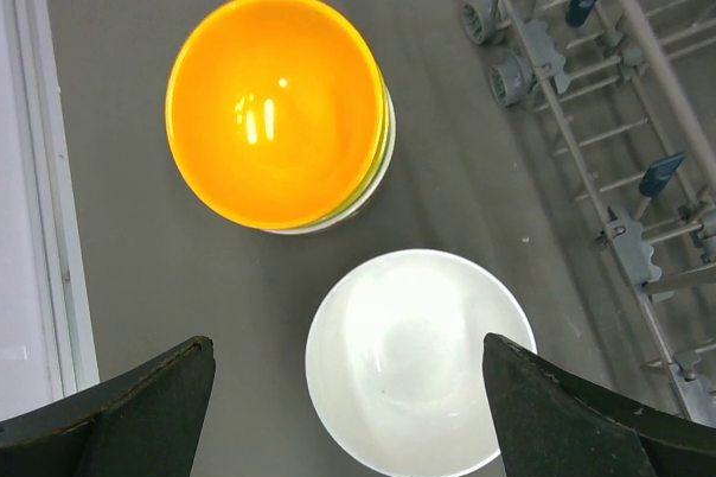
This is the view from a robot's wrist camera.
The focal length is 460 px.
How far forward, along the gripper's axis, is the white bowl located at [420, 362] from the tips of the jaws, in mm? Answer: around 72 mm
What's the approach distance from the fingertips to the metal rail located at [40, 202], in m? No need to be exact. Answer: around 0.23 m
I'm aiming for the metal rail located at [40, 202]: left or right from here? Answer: left
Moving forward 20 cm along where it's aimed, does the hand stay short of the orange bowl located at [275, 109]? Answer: no
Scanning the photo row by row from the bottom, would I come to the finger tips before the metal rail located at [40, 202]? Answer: yes
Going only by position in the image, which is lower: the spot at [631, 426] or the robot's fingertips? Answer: the spot at [631, 426]
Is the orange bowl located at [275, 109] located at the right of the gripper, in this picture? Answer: no
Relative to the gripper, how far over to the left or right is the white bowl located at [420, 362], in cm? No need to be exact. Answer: right: 5 cm
